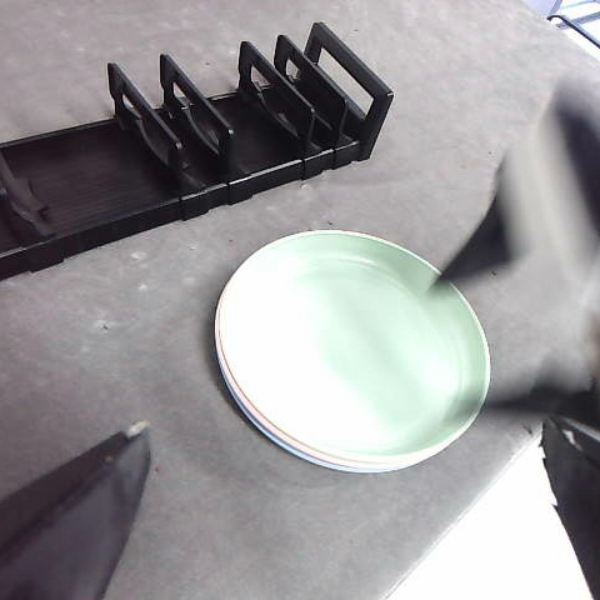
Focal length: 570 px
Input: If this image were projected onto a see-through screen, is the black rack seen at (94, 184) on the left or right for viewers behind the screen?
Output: right
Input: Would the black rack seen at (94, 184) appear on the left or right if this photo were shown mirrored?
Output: right
